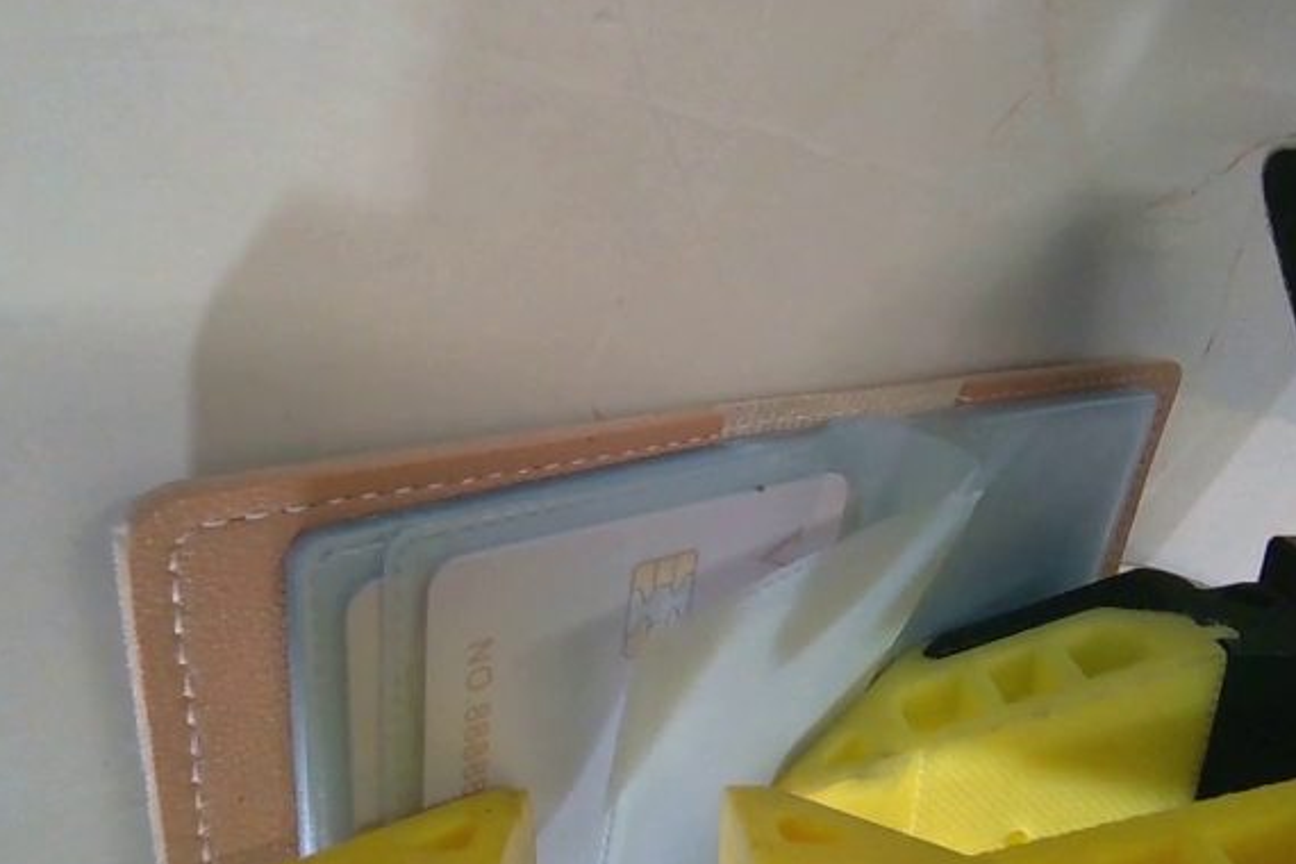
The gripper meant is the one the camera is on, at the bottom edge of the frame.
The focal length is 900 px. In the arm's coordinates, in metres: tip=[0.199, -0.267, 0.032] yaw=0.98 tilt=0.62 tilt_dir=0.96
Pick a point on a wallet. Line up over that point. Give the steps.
Wallet: at (328, 615)
Spot straight below the gripper: (575, 778)
Offset right in the image ≈ -0.023 m
Offset up in the image ≈ 0.031 m
Image right, in the arm's axes = (cos(yaw), sin(yaw)) = (cos(0.98), sin(0.98)) = (0.557, 0.830)
Image up, in the arm's axes = (-sin(yaw), cos(yaw)) = (-0.830, 0.557)
Move = offset right × image right + offset up × image up = -0.023 × (0.557, 0.830) + 0.031 × (-0.830, 0.557) = (-0.039, -0.002) m
New position = tip + move = (0.199, -0.267) + (-0.039, -0.002) = (0.160, -0.269) m
Distance to move = √((-0.039)² + (-0.002)²) = 0.039 m
Lined up to begin with (within 0.02 m)? 0.039 ≥ 0.02, so no
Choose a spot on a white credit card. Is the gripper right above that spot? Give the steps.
White credit card: at (542, 624)
Spot straight below the gripper: (575, 778)
Offset right in the image ≈ -0.004 m
Offset up in the image ≈ 0.022 m
Image right, in the arm's axes = (cos(yaw), sin(yaw)) = (cos(0.98), sin(0.98)) = (0.557, 0.830)
Image up, in the arm's axes = (-sin(yaw), cos(yaw)) = (-0.830, 0.557)
Move = offset right × image right + offset up × image up = -0.004 × (0.557, 0.830) + 0.022 × (-0.830, 0.557) = (-0.020, 0.009) m
New position = tip + move = (0.199, -0.267) + (-0.020, 0.009) = (0.179, -0.258) m
Distance to move = √((-0.020)² + 0.009²) = 0.022 m
Lined up (within 0.02 m)? 0.022 ≥ 0.02, so no
